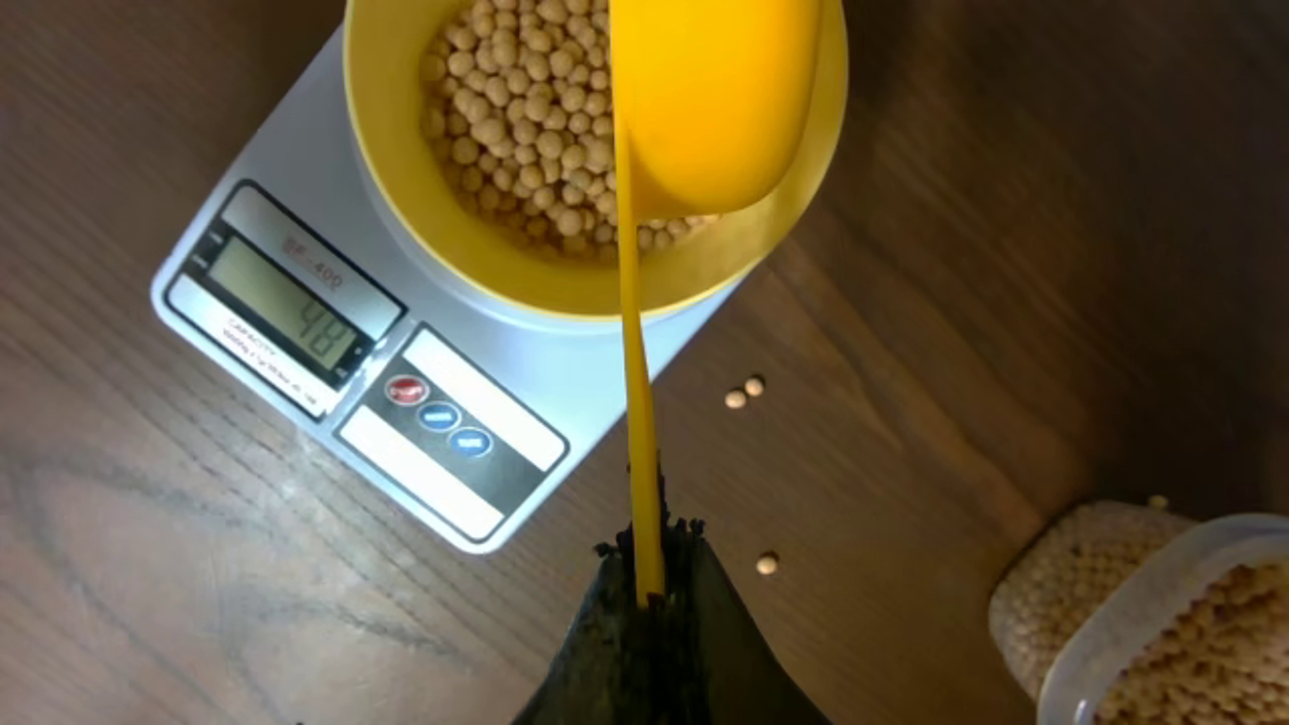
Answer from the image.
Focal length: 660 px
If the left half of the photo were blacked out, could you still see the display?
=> no
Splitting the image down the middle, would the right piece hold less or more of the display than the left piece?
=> less
